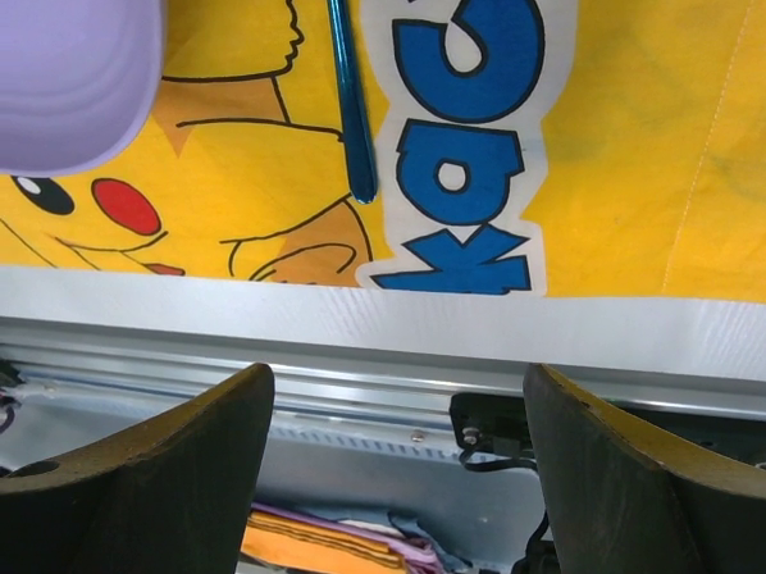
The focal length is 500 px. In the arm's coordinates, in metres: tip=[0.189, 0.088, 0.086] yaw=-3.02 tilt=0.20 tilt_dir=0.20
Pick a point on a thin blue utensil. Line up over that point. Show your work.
Thin blue utensil: at (360, 156)
Where the gripper would land: (438, 207)
Error right in the image: about -0.030 m
Error up in the image: about 0.021 m
Image right, in the arm's axes = (cos(yaw), sin(yaw)) = (cos(-3.02), sin(-3.02)) = (-0.993, -0.121)
Image up, in the arm's axes = (-sin(yaw), cos(yaw)) = (0.121, -0.993)
Move = error right * image right + error up * image up = -0.030 * (-0.993, -0.121) + 0.021 * (0.121, -0.993) = (0.032, -0.017) m
Goal = tip + move = (0.189, 0.088) + (0.032, -0.017) = (0.221, 0.071) m
Distance to move = sqrt(0.032^2 + (-0.017)^2) = 0.036 m
Lined up before moving (within 0.02 m)? 0.036 >= 0.02, so no
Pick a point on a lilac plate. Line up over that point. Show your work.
Lilac plate: at (81, 50)
Where the gripper would land: (438, 207)
Error right in the image: about -0.124 m
Error up in the image: about 0.051 m
Image right, in the arm's axes = (cos(yaw), sin(yaw)) = (cos(-3.02), sin(-3.02)) = (-0.993, -0.121)
Image up, in the arm's axes = (-sin(yaw), cos(yaw)) = (0.121, -0.993)
Move = error right * image right + error up * image up = -0.124 * (-0.993, -0.121) + 0.051 * (0.121, -0.993) = (0.129, -0.036) m
Goal = tip + move = (0.189, 0.088) + (0.129, -0.036) = (0.318, 0.052) m
Distance to move = sqrt(0.129^2 + (-0.036)^2) = 0.134 m
Lined up before moving (within 0.02 m)? 0.134 >= 0.02, so no
